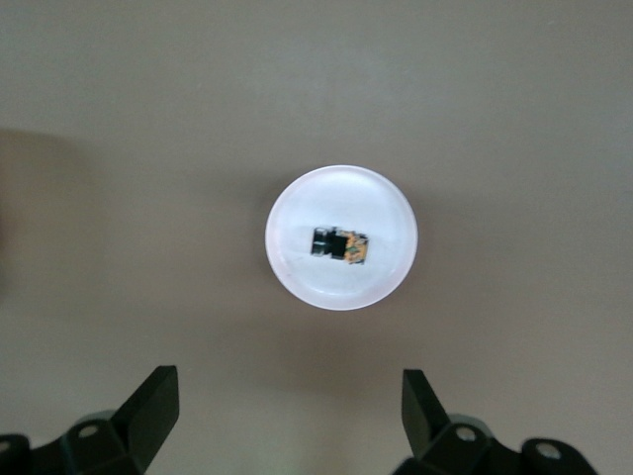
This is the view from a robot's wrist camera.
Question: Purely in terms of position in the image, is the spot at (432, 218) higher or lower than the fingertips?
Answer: Higher

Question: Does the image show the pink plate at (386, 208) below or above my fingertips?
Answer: Above

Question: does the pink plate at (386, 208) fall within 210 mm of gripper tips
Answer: No

